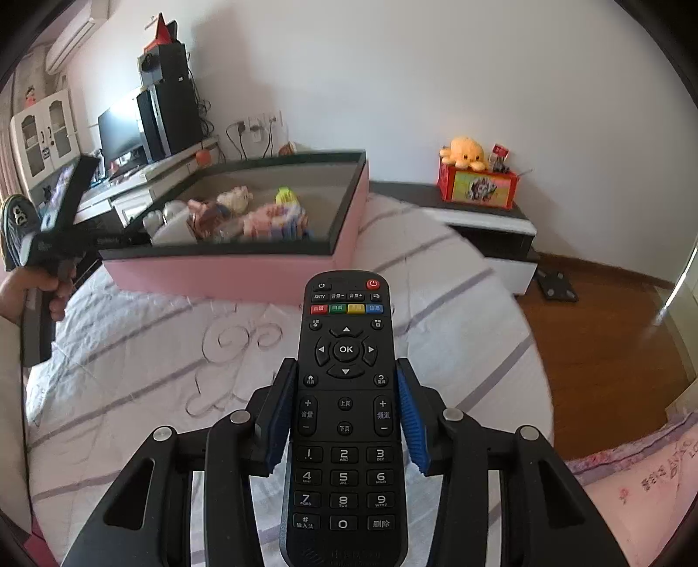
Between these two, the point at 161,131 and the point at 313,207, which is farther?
the point at 161,131

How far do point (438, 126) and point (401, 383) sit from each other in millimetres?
1244

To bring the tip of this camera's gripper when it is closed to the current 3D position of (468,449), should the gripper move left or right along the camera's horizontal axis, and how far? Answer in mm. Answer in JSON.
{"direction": "right", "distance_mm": 32}

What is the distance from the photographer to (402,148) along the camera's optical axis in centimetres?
107.1

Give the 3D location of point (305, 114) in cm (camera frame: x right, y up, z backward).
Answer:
(-17.6, 84.3, -101.0)

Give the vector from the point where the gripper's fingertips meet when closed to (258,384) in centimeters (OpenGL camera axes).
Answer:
(-5.5, -1.7, -2.7)

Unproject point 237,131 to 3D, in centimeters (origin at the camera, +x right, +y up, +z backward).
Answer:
(-53.1, 83.7, -108.1)

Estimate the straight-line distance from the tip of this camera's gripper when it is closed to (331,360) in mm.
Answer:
21

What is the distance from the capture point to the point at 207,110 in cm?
99.7

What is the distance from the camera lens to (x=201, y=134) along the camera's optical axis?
3.343 ft

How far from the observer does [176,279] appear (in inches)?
8.32

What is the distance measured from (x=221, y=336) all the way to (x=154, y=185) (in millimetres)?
1000

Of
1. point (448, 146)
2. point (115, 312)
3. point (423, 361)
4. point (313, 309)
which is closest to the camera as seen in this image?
point (313, 309)

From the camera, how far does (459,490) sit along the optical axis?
4.6 centimetres

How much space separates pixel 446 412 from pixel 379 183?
126.1 centimetres

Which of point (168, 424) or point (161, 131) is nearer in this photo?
point (168, 424)

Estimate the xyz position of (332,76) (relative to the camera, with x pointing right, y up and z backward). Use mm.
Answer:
(-50, 961, -869)

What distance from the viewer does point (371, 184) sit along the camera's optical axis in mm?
1172

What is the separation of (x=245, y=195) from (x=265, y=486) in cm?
32.7

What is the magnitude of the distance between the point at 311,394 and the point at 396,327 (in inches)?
3.72

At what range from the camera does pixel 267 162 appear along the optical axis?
1.152ft

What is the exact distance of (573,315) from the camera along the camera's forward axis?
1030 millimetres

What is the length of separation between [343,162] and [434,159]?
3.178ft

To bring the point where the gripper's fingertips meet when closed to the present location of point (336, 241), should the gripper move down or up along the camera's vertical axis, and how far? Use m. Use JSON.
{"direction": "up", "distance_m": 0.074}

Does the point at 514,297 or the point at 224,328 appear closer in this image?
the point at 224,328

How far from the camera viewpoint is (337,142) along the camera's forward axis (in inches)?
43.13

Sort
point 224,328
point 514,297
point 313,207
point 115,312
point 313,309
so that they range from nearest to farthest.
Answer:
point 313,309 → point 224,328 → point 115,312 → point 313,207 → point 514,297
